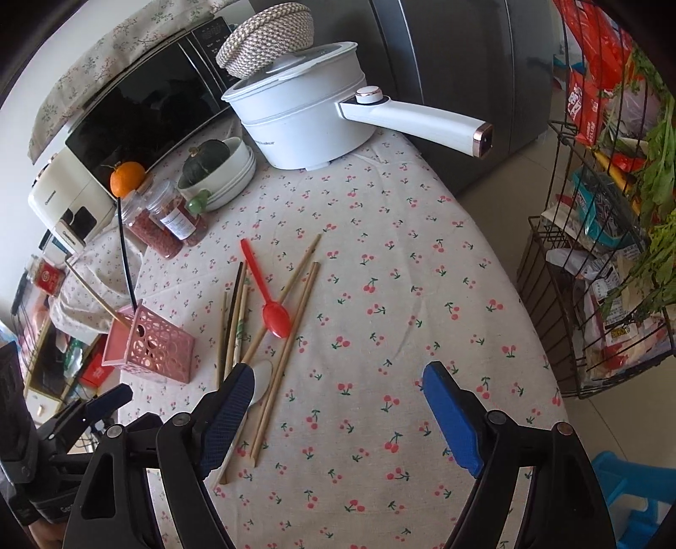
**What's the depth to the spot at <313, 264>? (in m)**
0.297 m.

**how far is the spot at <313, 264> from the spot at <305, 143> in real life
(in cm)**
20.0 cm.

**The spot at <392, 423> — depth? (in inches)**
7.7 in.

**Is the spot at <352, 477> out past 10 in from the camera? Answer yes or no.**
No.

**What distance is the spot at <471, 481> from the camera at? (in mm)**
146 mm.

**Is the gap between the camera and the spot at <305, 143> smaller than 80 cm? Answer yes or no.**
Yes.

